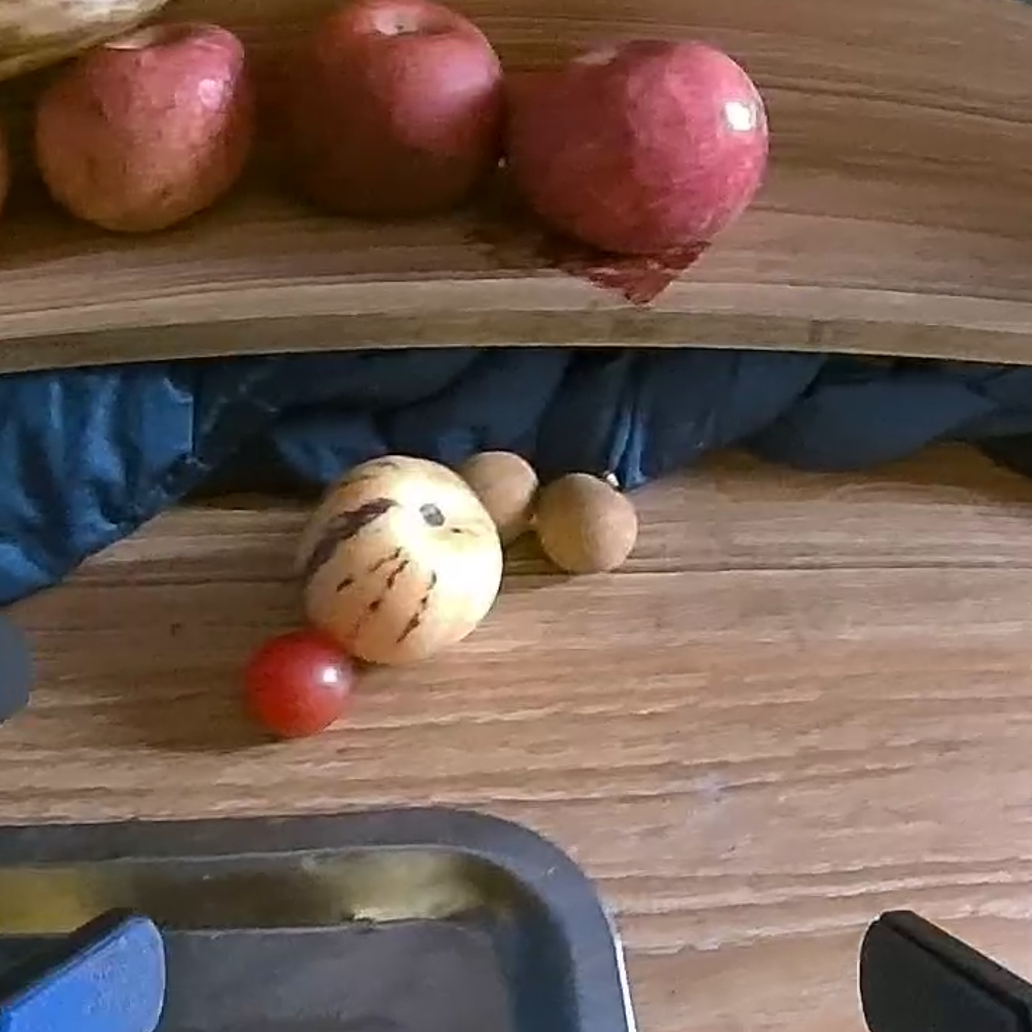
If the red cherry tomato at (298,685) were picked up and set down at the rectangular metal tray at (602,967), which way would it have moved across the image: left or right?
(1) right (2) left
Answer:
(1)
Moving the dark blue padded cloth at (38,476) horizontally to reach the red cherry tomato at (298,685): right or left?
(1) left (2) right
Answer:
(2)
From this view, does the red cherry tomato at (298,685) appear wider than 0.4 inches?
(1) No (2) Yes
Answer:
(2)
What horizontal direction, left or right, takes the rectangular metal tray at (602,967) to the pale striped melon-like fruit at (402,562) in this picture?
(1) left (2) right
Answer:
(1)
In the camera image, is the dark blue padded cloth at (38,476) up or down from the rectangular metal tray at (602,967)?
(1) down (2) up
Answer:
(2)
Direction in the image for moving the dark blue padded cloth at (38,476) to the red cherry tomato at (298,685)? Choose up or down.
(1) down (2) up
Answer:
(1)
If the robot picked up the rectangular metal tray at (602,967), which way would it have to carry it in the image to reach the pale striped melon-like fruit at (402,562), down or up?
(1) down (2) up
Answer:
(2)
